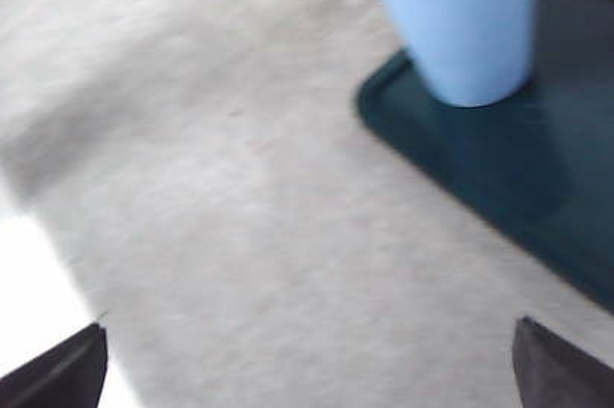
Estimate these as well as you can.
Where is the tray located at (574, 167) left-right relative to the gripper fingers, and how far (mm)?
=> 129 mm right.
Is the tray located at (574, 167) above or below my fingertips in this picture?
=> Above.
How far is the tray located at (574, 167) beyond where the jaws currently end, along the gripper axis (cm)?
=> About 20 cm.
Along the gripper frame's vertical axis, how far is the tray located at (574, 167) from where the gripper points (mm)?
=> 41 mm down.
